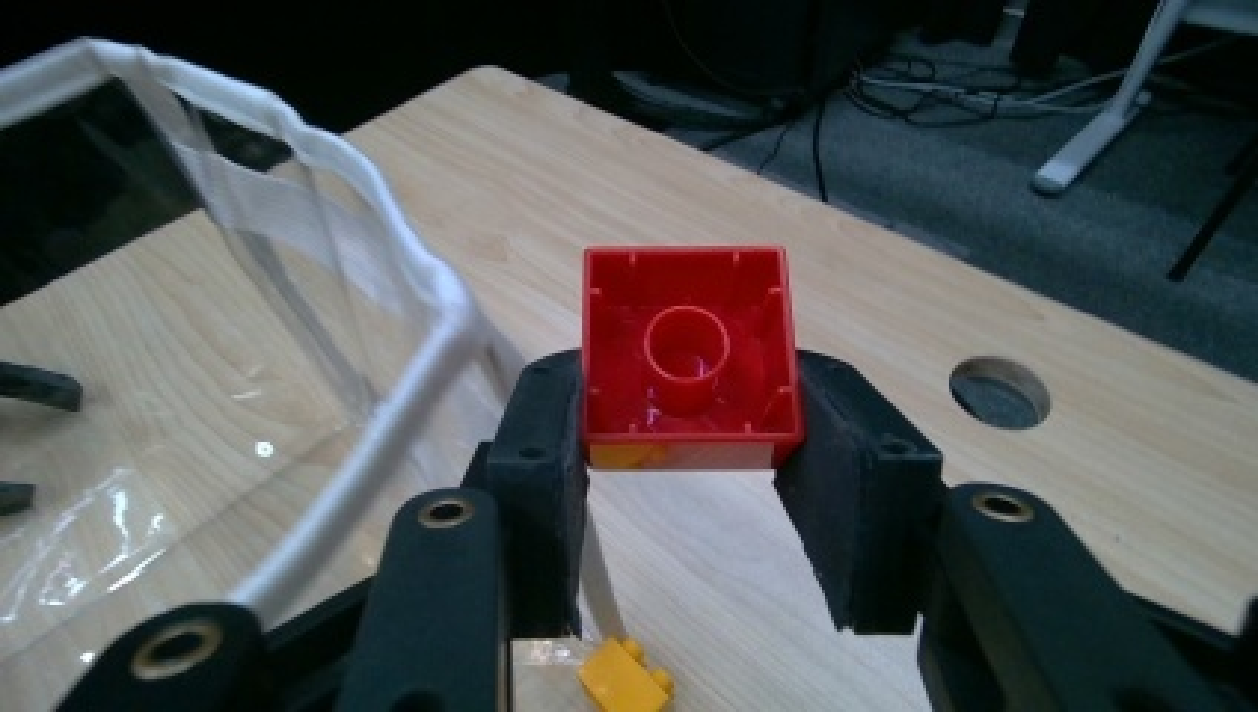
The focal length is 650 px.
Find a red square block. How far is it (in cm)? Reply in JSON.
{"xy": [686, 327], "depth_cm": 10.0}
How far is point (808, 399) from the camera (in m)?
0.089
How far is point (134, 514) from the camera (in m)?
0.334
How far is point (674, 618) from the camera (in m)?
0.279
